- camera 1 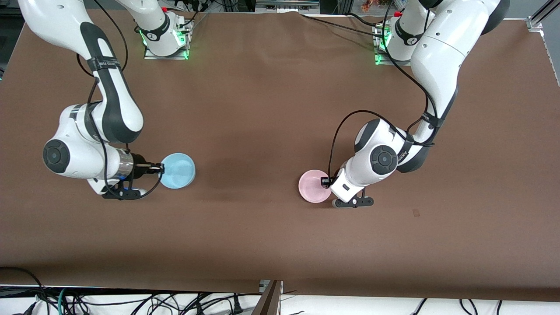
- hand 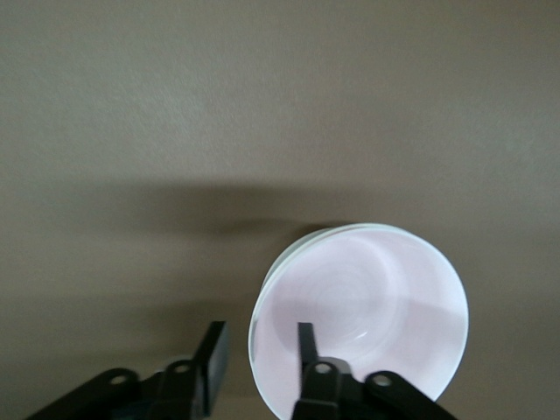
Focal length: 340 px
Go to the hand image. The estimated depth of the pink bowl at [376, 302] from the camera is 0.221m.
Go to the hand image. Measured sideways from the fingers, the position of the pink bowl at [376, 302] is 0.072m right.
